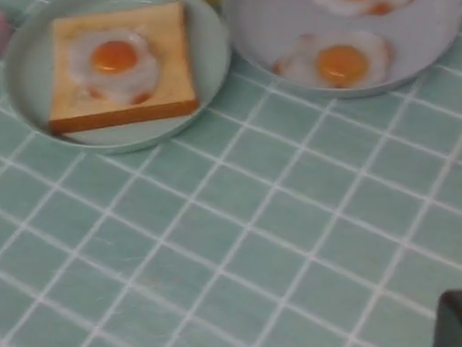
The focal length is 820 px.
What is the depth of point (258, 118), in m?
0.631
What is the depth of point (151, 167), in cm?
61.7
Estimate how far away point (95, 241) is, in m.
0.583
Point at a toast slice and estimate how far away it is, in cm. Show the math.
Pixel: (85, 112)
Endpoints: (54, 77), (188, 57)
Span in the image = sqrt((188 - 54)^2 + (77 - 57)^2) = 135 px
Physical span ≈ 10.9 cm
Depth = focal length * physical span / span in the image = 820 * 10.9 / 135 = 66.2 cm
